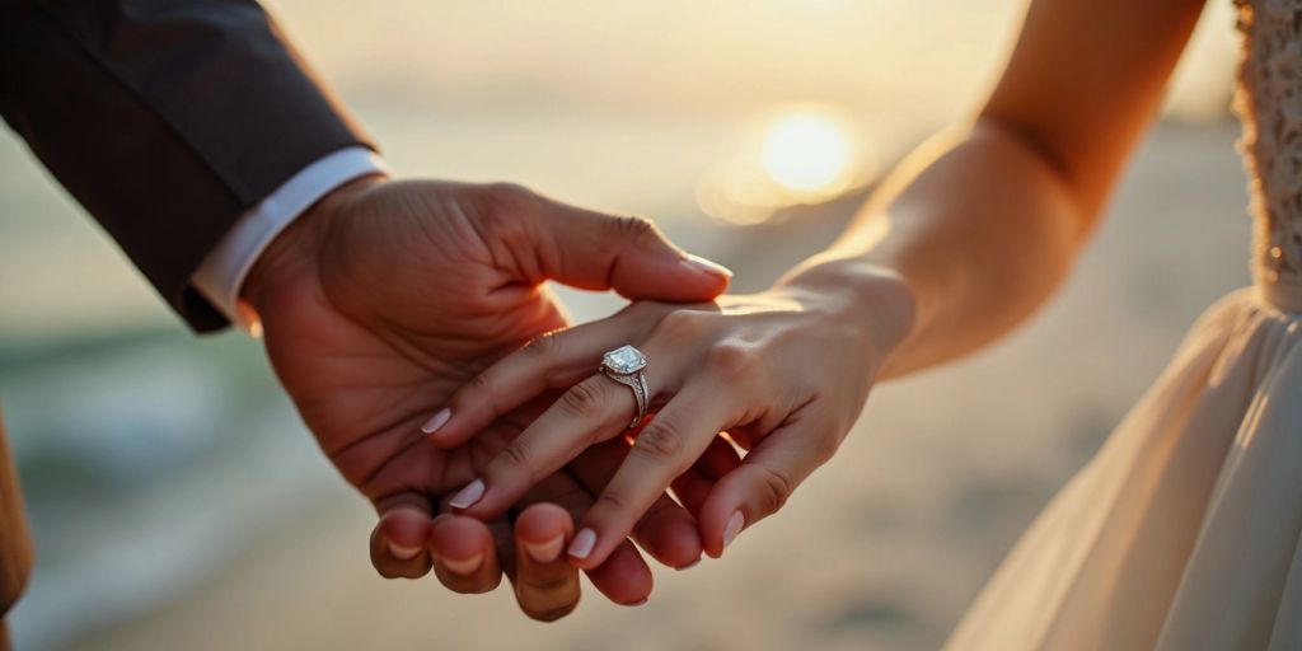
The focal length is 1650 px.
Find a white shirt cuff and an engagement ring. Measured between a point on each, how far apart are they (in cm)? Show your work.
White shirt cuff: pixel (271, 225), depth ≈ 62.3 cm
Engagement ring: pixel (630, 375), depth ≈ 52.5 cm
Gap across the image ≈ 14.7 cm
Depth gap = 62.3 - 52.5 = 9.8 cm
Straight-line distance = sqrt(gap across the image^2 + depth gap^2) = sqrt(14.7^2 + 9.8^2) = 17.7 cm
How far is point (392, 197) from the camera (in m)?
0.603
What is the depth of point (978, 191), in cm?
60.6
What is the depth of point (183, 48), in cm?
62.1
